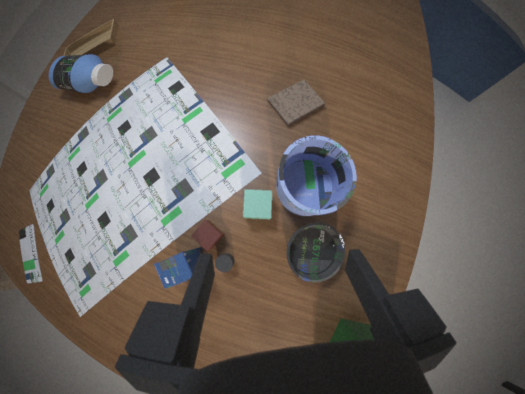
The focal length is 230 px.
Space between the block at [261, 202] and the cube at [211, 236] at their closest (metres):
0.025
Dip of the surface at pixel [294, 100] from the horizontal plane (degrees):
0
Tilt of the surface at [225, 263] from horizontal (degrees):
0
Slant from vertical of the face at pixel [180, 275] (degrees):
90
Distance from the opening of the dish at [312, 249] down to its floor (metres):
0.016
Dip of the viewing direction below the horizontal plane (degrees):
82
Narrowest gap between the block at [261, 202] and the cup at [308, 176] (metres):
0.005
